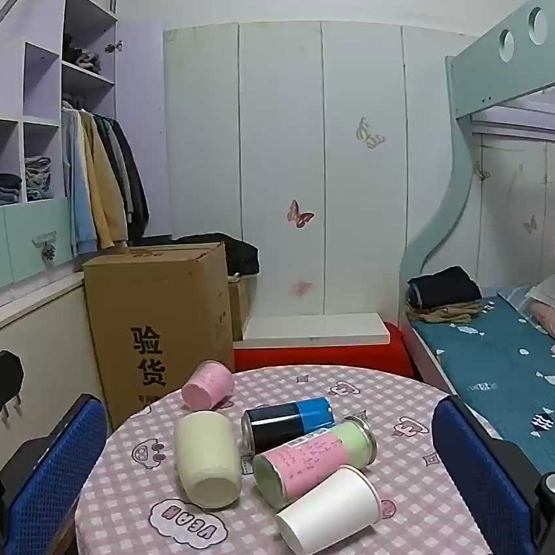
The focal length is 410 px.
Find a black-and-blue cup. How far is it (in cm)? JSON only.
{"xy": [286, 421], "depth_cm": 47.5}
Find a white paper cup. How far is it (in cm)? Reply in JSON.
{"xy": [328, 510], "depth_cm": 32.9}
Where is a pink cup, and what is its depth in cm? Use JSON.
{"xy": [206, 385], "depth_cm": 59.5}
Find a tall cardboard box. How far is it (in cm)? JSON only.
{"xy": [162, 317], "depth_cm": 125.9}
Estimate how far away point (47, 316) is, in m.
1.081
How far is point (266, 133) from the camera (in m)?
1.767
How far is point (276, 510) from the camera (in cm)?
39.5
